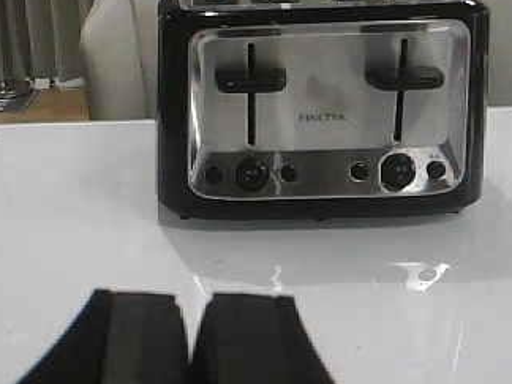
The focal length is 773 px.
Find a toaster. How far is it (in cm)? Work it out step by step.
Position in the image: (323, 97)
Edges: (160, 97), (484, 97)
Size in pixels = 484 − 160 = 324 px
Physical size ≈ 25.2 cm
Distance = focal length × physical size ÷ size in pixels = 773 × 25.2 ÷ 324 = 60.1 cm
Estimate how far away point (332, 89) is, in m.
0.602
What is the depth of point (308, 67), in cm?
59.5
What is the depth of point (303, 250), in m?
0.597
